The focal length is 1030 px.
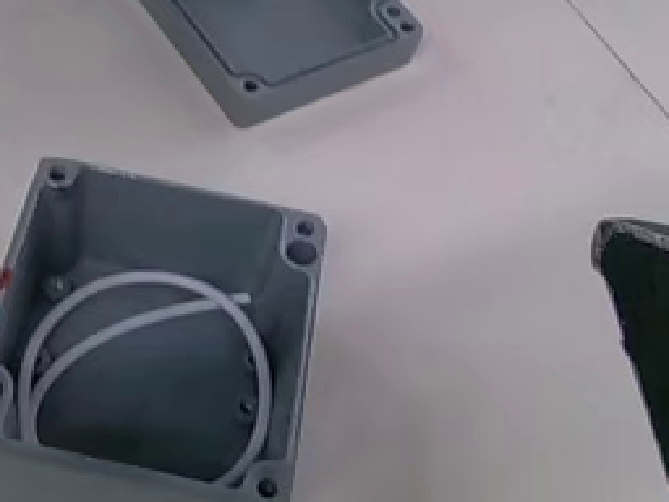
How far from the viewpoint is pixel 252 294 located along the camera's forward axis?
0.25 metres

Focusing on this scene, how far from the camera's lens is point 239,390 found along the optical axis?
0.25 metres

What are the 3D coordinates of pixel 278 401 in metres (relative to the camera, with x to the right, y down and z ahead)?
(-0.013, 0.033, 0.231)

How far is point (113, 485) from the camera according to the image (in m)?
0.21

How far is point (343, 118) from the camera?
0.32 meters

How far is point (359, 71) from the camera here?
330 millimetres

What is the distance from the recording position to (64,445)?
237 millimetres

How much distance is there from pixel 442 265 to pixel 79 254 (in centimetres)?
10.5

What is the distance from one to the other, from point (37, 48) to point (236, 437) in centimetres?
14.6

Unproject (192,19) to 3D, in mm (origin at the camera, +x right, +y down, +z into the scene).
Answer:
(-46, -75, 327)

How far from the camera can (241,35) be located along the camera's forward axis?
13.22 inches

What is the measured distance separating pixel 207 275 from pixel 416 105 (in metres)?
0.11

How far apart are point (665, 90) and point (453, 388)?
146 mm

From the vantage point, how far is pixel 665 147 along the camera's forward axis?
346 mm

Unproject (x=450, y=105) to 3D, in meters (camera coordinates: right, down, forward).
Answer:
(0.036, -0.047, 0.337)

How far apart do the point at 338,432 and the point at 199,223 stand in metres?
0.07

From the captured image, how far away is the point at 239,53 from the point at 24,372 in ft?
0.47

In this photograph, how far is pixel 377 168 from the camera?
1.038 feet
